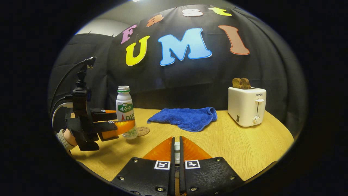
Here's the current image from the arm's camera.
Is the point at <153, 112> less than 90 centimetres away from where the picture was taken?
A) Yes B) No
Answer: A
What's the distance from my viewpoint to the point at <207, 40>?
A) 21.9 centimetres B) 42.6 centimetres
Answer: B
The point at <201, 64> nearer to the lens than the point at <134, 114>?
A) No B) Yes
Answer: B
